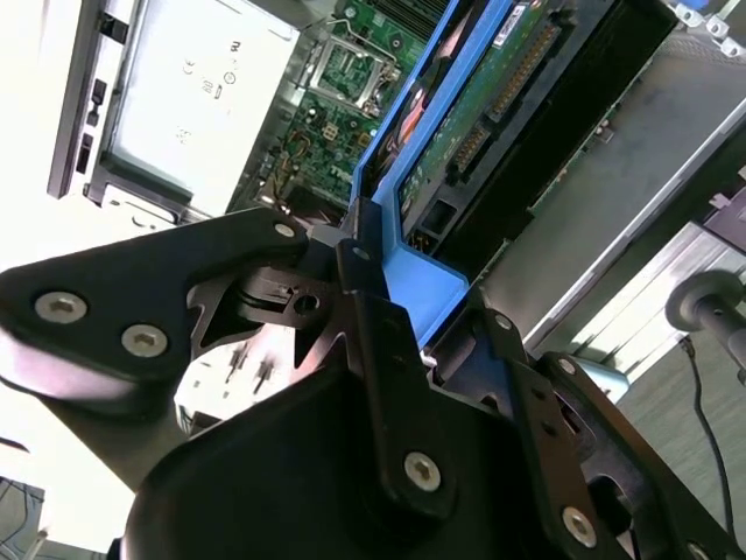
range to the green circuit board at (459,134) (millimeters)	124
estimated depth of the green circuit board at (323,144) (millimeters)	419
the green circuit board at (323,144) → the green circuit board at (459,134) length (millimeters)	313
